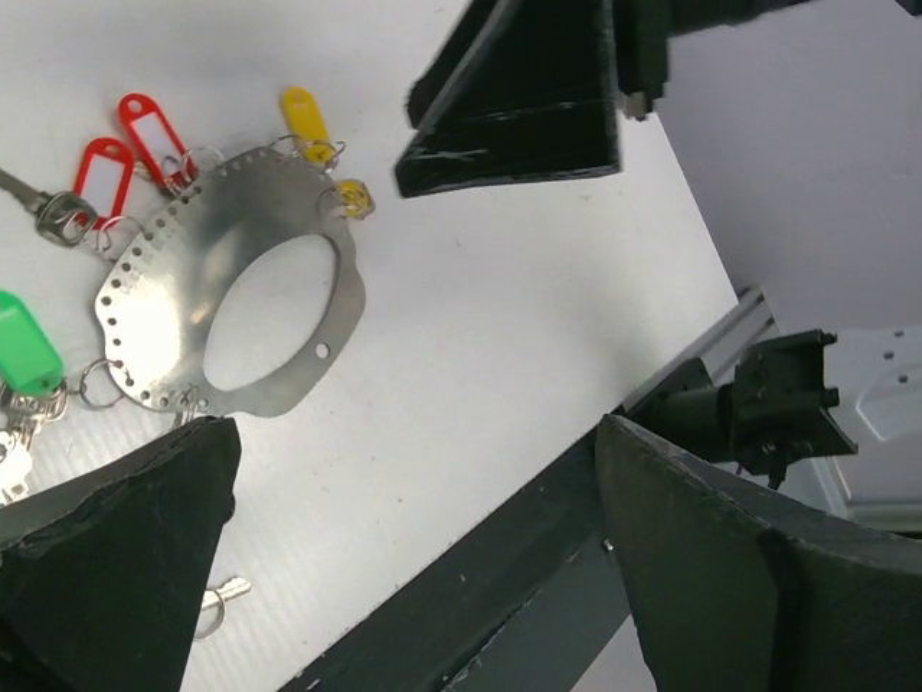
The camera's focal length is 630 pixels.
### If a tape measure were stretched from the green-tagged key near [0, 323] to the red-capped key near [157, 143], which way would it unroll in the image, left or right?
right

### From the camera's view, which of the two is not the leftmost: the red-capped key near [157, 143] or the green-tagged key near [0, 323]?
the red-capped key

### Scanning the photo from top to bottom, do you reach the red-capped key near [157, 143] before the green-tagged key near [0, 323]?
yes

